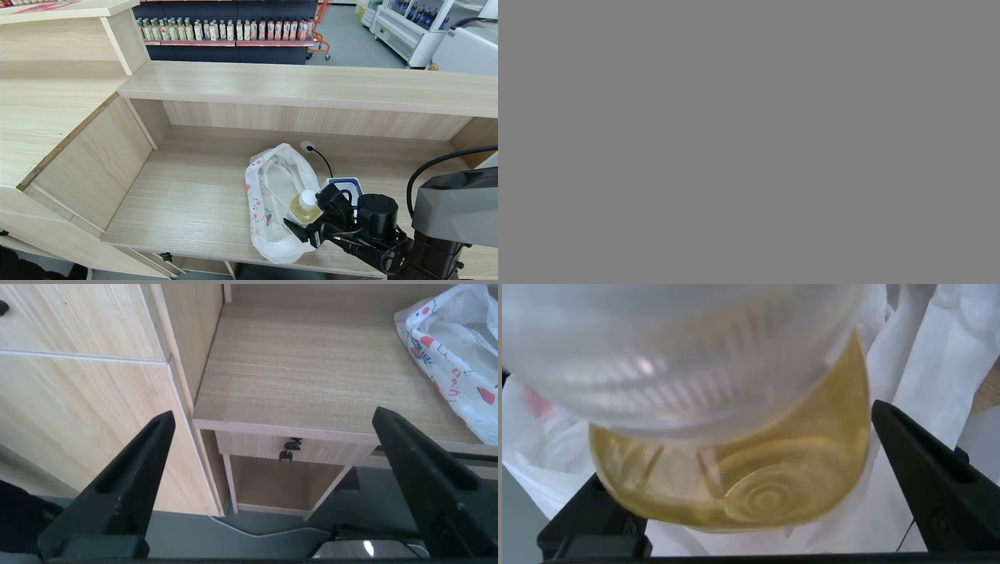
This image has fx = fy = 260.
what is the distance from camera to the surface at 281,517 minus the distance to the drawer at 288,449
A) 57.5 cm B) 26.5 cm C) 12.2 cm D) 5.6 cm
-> A) 57.5 cm
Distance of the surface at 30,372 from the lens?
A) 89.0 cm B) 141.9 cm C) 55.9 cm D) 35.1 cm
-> D) 35.1 cm
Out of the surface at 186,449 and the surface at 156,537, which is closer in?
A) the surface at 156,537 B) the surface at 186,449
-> B) the surface at 186,449
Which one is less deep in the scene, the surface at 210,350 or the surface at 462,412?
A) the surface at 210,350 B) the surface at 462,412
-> B) the surface at 462,412
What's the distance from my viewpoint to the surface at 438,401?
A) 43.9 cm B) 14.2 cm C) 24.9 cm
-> A) 43.9 cm
